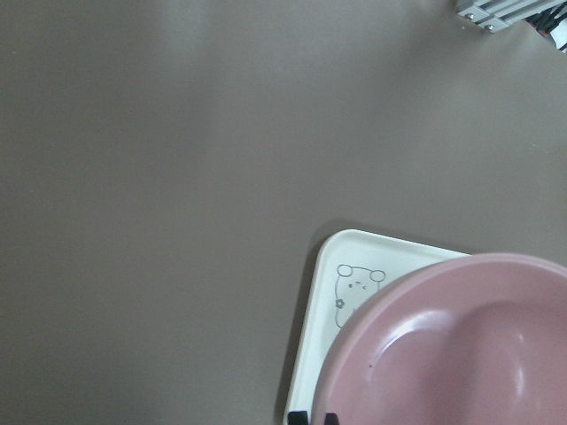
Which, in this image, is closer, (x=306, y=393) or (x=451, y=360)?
(x=451, y=360)

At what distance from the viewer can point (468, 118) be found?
1.497 ft

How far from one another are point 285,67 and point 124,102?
0.463 feet

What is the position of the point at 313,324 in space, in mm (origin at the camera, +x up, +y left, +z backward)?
(-102, -27, -378)

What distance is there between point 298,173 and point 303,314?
0.130 meters

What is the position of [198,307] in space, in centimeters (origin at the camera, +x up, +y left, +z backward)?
(-7.7, 7.0, -33.9)

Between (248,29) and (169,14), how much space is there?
2.58 inches

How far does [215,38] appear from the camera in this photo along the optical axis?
1.114 ft

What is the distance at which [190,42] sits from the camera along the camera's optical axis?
0.331 metres

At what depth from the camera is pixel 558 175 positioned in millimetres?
523

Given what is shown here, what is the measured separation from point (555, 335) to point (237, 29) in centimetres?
31.1

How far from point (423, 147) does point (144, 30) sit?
28.7cm

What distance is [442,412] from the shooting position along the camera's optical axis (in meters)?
0.202

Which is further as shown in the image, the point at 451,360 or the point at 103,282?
the point at 103,282

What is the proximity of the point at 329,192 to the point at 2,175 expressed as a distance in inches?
10.18

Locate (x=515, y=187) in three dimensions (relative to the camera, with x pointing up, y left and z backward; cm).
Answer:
(3.2, -27.6, -49.0)

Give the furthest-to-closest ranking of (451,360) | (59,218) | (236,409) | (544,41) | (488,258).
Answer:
(544,41) > (236,409) > (59,218) > (451,360) > (488,258)

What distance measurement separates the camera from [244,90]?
351 mm

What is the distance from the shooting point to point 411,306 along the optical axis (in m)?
0.193

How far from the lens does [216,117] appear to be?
0.341 m

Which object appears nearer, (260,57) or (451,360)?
(451,360)

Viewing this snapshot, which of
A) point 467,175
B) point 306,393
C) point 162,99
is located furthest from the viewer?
point 467,175

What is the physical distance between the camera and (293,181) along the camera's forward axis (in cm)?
37.2
